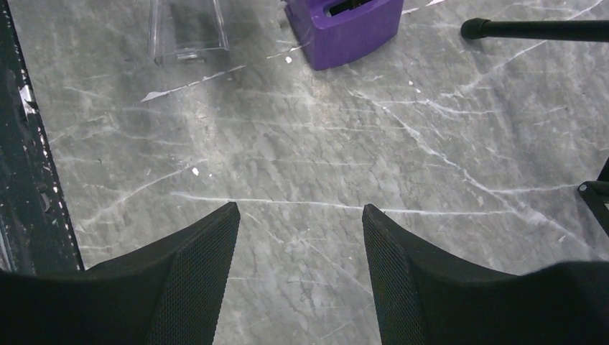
How much distance separates the camera from the tripod leg at pixel (531, 29)? (in meters)
0.236 m
Camera distance of the point at (373, 102)? (in meters)
0.304 m
Find the distance between the point at (589, 70) and the camera. (in meters)
0.301 m
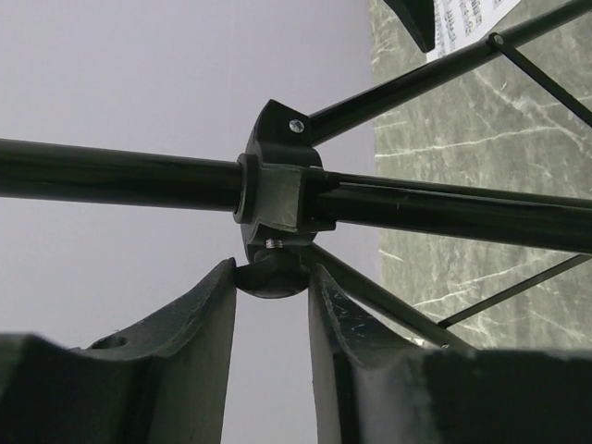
How much distance separates the camera from the point at (49, 259)? (in meters)
0.490 m
Camera distance of the point at (538, 176)? (in meters)
0.354 m
Find the distance between the small black knob at pixel (270, 285) and the camera. (in meters)
0.138 m
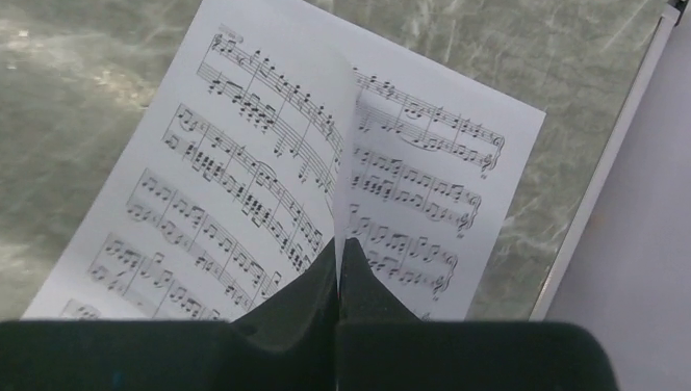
How much distance separates the camera from the sheet-music page at pixel (254, 162)? (in meters)
0.258 m
Camera distance of the point at (398, 95)? (in meters)
0.275 m
Find the distance between the point at (39, 238) and the camera. (in meters)
0.255 m
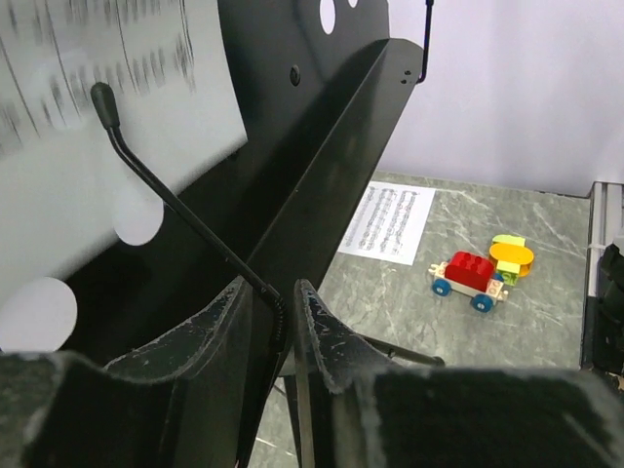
How much distance separates the camera from the microphone stand at pixel (170, 195)? (in meters)
0.134 m
Camera distance of the point at (457, 66)? (in meters)
0.749 m
Find the distance between the point at (313, 275) and the camera. (in meters)
0.178 m
